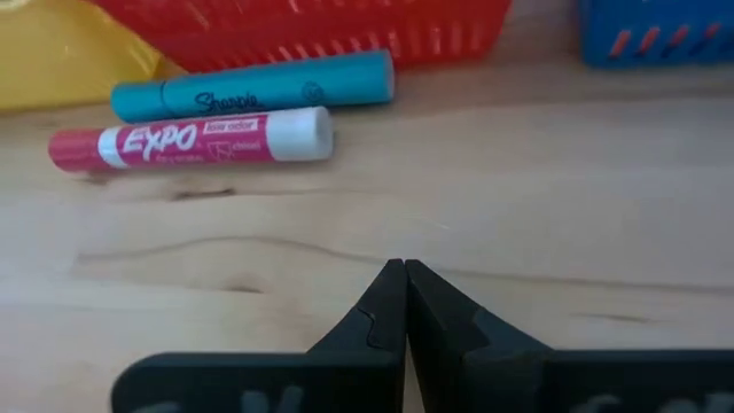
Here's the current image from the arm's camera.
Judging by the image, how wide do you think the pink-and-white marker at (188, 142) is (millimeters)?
Looks like 15 mm.
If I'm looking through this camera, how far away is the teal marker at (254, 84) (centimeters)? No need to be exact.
It's roughly 13 cm from the lens.
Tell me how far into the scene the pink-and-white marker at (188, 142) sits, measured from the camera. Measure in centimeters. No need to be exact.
It's about 13 cm away.
